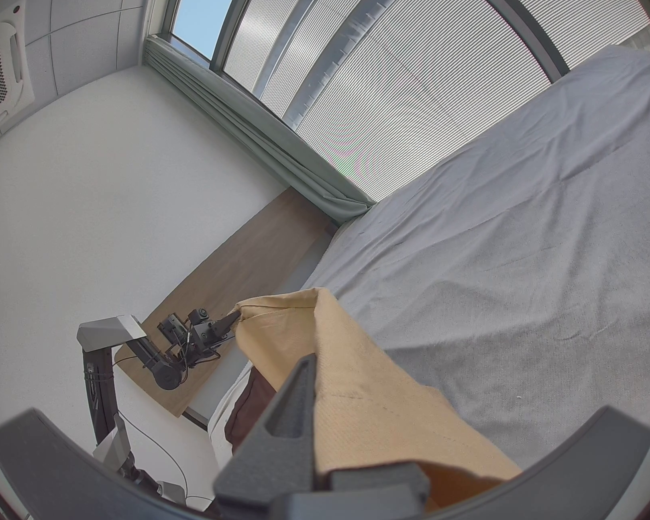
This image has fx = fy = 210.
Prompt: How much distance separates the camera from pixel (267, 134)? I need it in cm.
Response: 118.5 cm

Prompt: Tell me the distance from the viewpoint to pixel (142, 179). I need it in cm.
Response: 91.1 cm

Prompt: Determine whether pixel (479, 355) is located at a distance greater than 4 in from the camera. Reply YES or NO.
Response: YES

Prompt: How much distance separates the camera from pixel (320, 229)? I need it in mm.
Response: 1445 mm

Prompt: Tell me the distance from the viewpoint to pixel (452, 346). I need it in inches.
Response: 10.9 in

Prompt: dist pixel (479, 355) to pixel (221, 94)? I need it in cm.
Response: 176.8 cm

